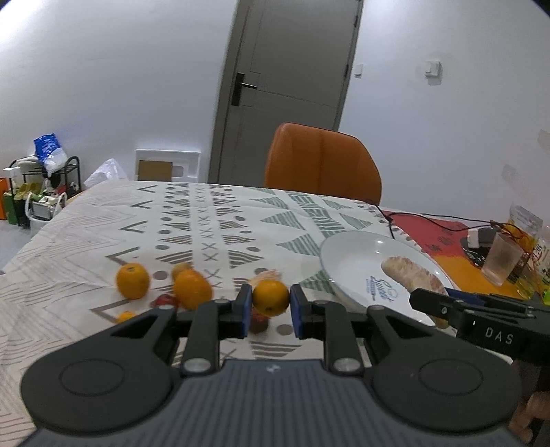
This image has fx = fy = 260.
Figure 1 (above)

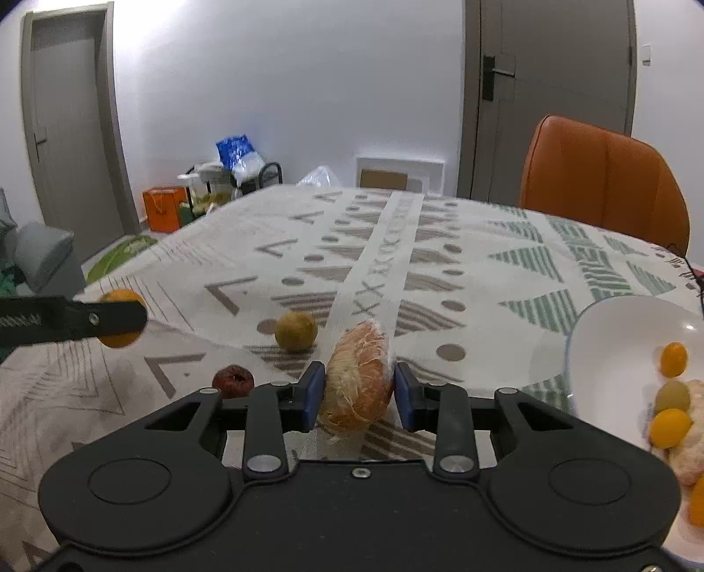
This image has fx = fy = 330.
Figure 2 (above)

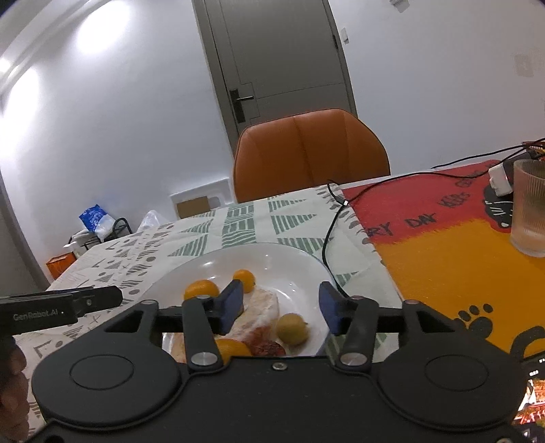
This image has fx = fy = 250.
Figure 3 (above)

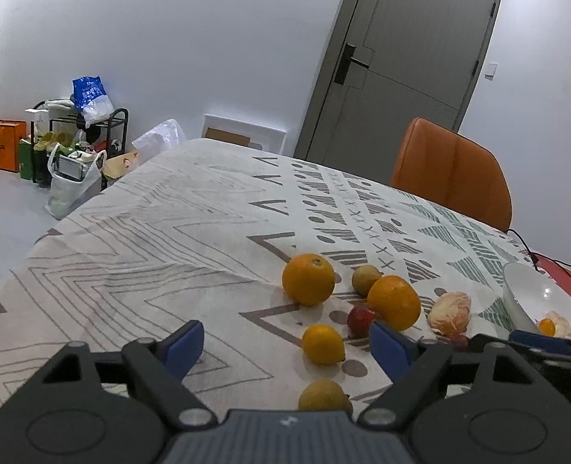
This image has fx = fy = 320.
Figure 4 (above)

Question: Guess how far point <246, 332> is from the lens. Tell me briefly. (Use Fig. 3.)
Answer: About 19.2 centimeters.

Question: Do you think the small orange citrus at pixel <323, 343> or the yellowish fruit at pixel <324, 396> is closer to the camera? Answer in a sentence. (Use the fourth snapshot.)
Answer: It looks like the yellowish fruit is nearer.

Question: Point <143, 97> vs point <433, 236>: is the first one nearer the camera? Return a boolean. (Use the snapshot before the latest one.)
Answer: false

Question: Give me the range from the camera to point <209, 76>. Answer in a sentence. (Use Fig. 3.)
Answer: I'd estimate 143.9 centimeters.

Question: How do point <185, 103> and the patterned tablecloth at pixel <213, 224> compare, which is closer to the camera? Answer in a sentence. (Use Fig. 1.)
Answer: I'd say the patterned tablecloth at pixel <213, 224>.

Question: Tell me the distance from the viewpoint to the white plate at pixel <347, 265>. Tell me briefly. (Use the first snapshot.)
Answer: Maybe 35.6 centimeters.

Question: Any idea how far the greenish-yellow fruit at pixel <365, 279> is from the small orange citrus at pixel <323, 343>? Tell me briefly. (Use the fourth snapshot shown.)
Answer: About 8.9 centimeters.

